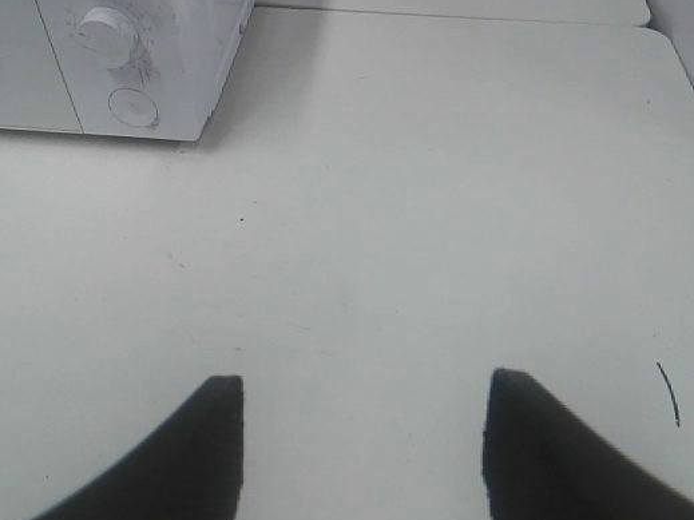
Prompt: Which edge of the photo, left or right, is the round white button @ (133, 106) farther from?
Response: right

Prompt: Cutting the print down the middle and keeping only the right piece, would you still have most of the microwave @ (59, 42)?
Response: no

